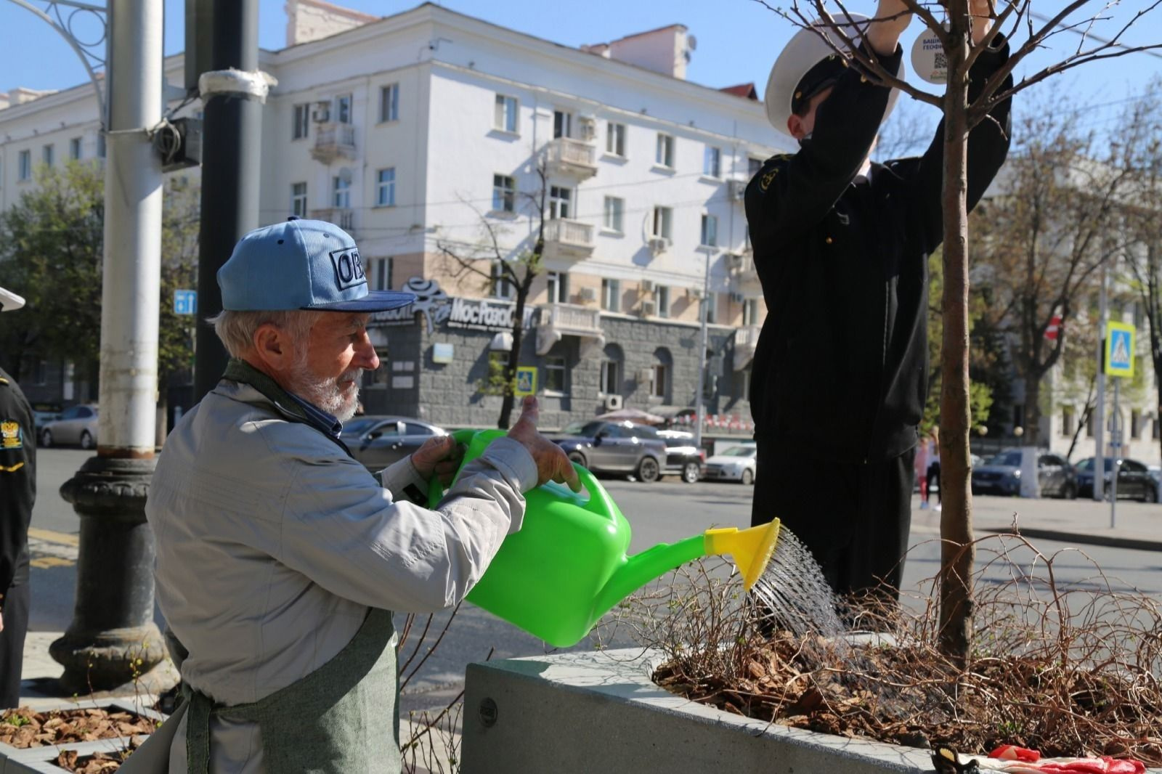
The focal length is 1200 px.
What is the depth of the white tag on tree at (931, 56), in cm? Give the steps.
Edges: (922, 31), (939, 85)
Real span: about 15.1 cm
Span in pixels = sqrt((939 - 922)^2 + (85 - 31)^2) = 57 px
Depth = focal length * real span / span in pixels = 1200 * 15.1 / 57 = 317.9 cm
